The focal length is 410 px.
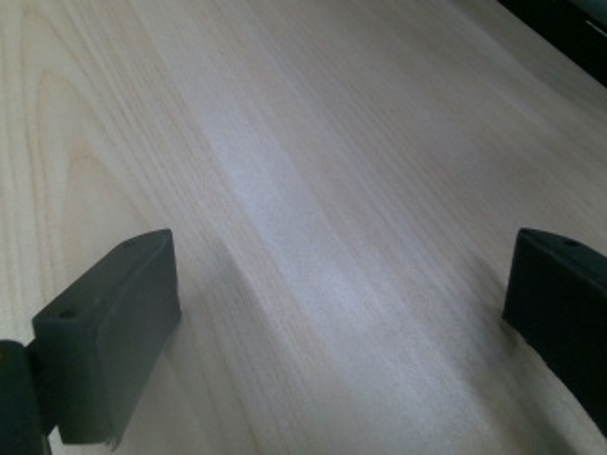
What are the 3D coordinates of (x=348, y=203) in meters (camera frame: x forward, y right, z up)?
(0.117, 0.013, 0.007)

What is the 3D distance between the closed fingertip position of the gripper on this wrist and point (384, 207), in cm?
1.8

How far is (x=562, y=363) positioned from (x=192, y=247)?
0.087m

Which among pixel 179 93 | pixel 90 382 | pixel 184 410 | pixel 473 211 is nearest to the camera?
pixel 90 382

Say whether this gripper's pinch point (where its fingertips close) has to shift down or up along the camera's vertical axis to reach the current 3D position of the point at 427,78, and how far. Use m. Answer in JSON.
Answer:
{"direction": "up", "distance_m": 0.057}

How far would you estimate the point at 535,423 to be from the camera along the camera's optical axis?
0.089 meters

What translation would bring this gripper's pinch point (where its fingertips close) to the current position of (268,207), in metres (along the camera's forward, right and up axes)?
(0.005, -0.019, 0.012)

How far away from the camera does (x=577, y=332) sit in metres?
0.069

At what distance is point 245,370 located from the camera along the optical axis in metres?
0.096

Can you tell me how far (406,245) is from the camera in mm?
110

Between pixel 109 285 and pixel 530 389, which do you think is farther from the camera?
pixel 530 389

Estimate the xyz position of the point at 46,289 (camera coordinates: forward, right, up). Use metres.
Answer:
(0.107, -0.067, -0.016)

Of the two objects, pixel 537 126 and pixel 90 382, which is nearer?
pixel 90 382

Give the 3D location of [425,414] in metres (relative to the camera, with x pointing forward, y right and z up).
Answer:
(0.090, 0.027, -0.041)

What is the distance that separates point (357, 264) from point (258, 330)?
0.099 ft

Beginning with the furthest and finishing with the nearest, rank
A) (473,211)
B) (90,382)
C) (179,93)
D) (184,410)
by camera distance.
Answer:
(179,93) > (473,211) > (184,410) > (90,382)

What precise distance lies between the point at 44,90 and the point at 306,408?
0.446ft

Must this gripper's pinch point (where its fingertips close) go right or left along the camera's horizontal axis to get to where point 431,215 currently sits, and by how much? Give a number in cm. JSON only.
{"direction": "right", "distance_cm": 2.6}

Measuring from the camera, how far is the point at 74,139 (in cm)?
13.1

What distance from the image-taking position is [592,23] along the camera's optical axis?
0.133 metres

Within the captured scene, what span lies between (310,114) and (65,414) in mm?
103

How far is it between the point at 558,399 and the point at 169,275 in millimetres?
89

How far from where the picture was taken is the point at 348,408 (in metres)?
0.091

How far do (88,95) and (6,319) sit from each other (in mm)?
78

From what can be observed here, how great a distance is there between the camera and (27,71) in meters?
0.147

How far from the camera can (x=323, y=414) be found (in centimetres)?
9.1
